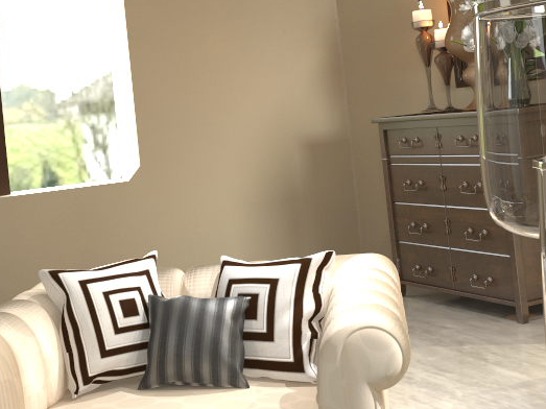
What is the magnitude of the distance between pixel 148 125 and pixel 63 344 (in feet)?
9.36

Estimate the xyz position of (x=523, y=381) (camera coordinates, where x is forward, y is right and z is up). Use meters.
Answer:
(2.97, 0.75, -0.52)

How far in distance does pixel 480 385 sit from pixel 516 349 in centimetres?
42

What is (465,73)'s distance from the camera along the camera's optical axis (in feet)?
13.1

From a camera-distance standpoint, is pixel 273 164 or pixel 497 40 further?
pixel 273 164

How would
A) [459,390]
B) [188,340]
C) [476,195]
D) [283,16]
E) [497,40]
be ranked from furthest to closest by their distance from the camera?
[283,16] → [476,195] → [459,390] → [188,340] → [497,40]

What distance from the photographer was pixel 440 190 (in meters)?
3.96

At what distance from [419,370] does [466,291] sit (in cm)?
85

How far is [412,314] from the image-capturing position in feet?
13.0

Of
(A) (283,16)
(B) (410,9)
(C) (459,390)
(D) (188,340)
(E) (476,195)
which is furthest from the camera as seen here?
(A) (283,16)

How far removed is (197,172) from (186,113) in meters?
0.32

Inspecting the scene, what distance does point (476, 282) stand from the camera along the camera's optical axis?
3854 millimetres

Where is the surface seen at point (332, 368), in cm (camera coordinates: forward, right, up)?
(155, 9, -26)

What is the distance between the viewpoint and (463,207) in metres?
3.86

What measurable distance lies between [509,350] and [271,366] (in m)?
1.65

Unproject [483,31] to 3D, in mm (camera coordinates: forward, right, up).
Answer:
(1128, 253, 209)

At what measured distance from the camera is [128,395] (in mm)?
1866

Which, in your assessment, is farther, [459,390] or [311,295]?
[459,390]

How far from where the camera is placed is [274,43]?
501 centimetres

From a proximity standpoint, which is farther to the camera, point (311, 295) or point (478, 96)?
point (311, 295)

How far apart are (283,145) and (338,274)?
10.1ft

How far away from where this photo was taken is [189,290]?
2090mm

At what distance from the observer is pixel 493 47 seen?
1112 millimetres
